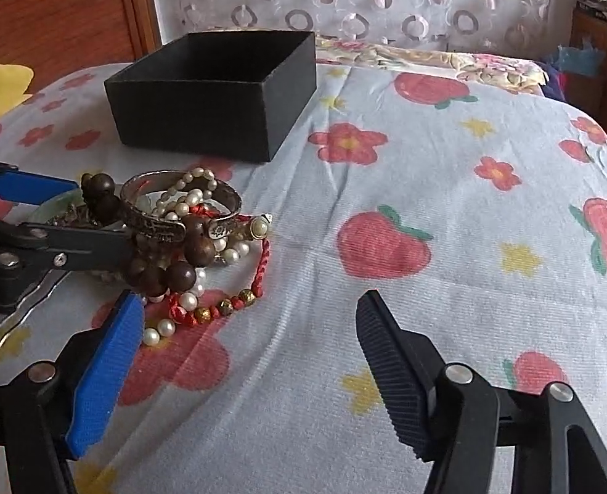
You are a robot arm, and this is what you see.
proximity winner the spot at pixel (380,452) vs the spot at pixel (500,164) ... spot at pixel (380,452)
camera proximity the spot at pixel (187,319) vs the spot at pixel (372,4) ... spot at pixel (187,319)
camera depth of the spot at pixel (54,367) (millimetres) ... 69
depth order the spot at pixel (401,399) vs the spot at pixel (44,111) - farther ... spot at pixel (44,111)
